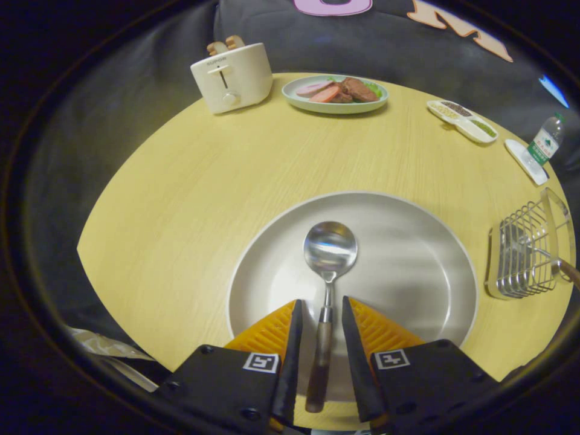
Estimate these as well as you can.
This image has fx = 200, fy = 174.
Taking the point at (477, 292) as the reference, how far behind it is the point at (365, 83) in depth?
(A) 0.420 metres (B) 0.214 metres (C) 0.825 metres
B
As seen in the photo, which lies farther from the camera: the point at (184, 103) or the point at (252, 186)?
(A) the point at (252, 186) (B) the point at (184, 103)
B
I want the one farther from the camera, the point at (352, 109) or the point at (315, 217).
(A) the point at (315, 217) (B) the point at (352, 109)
B
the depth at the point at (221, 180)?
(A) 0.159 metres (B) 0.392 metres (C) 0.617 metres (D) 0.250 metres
D
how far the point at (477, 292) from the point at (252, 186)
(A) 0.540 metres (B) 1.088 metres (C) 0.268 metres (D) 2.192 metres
C
